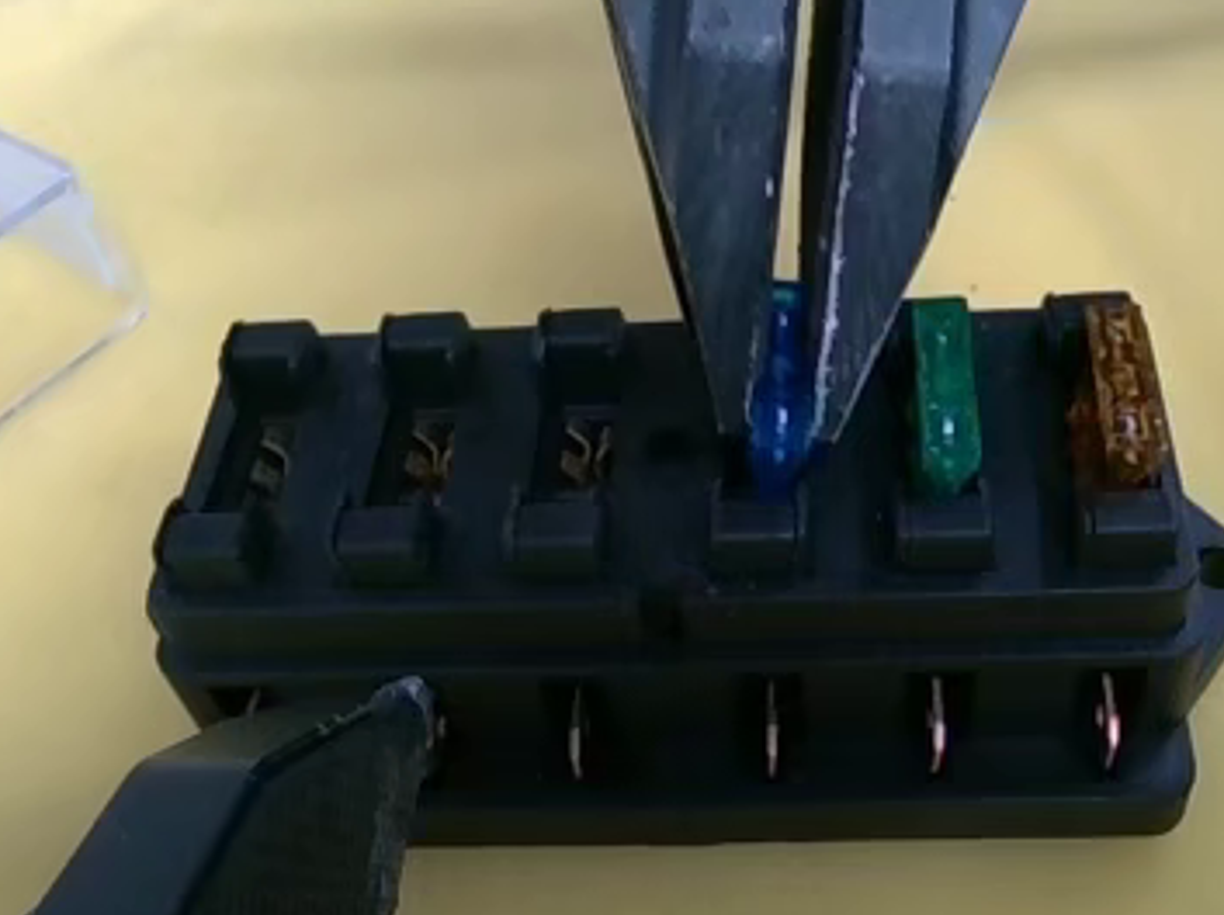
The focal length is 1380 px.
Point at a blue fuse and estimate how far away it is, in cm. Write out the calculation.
Location: (778, 445)
Edge pixels: (781, 282), (781, 497)
Size in pixels = 497 − 282 = 215 px
Actual size ≈ 1.9 cm
Distance = focal length × actual size / size in pixels = 1380 × 1.9 / 215 = 12.2 cm
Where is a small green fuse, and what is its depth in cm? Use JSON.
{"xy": [948, 428], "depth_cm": 11.2}
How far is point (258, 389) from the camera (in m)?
0.13
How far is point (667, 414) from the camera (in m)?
0.12
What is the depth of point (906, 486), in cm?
11.3
